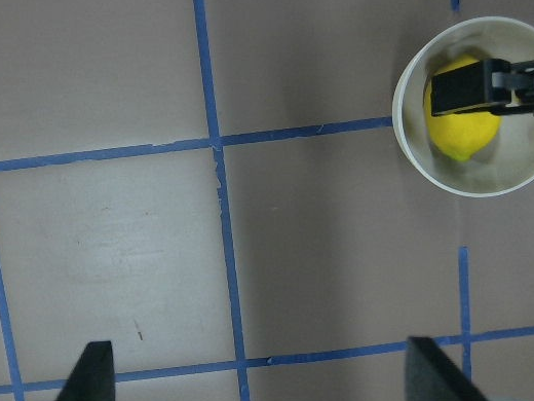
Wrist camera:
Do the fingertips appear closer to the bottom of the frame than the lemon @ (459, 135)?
yes
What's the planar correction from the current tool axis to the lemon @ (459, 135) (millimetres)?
right by 196, then up by 65
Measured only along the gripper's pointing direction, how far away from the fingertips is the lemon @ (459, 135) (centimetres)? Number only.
26.9
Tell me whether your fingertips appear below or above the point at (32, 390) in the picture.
above
